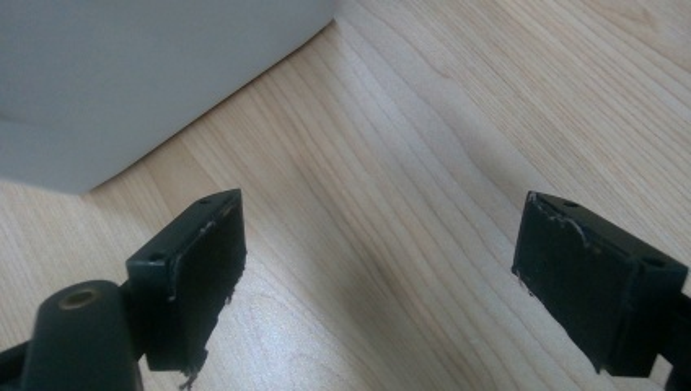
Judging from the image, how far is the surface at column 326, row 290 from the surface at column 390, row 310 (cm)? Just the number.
2.7
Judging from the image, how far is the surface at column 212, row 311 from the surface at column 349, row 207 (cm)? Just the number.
8.6
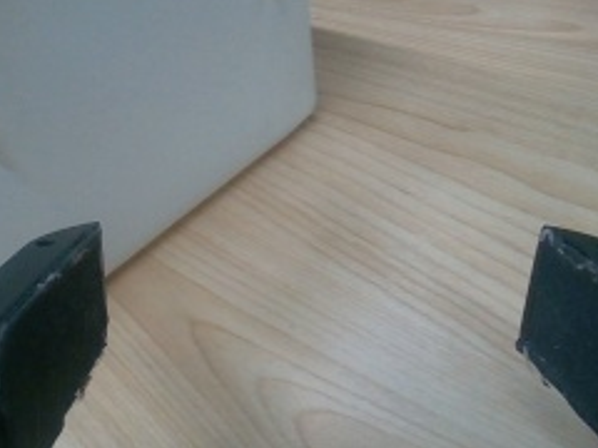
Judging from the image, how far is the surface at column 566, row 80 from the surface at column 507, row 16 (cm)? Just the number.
6.5
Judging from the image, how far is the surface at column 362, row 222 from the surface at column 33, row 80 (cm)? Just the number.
11.1
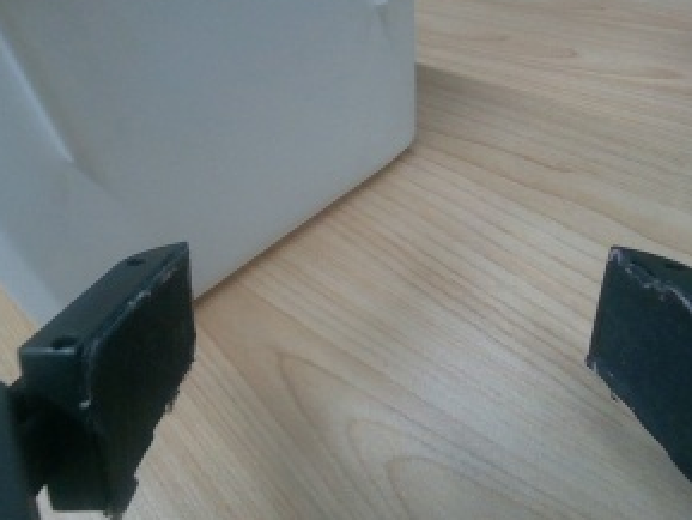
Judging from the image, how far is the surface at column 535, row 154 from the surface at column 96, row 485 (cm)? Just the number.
19.3
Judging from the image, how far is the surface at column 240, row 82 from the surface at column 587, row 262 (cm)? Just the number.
11.9
